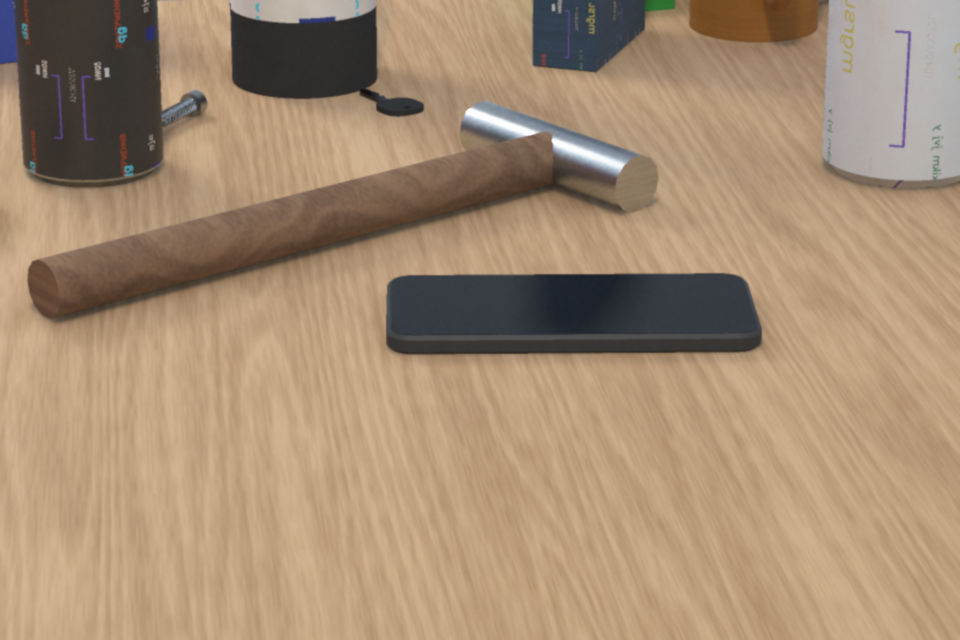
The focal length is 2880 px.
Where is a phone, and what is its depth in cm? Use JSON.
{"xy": [571, 314], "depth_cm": 116.1}
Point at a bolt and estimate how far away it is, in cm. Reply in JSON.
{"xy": [185, 107], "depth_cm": 142.9}
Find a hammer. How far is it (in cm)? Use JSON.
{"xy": [350, 210], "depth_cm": 125.3}
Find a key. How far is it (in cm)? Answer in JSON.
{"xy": [393, 104], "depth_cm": 145.2}
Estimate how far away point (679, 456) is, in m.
1.049
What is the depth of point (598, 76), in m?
1.510
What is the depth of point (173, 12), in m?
1.629
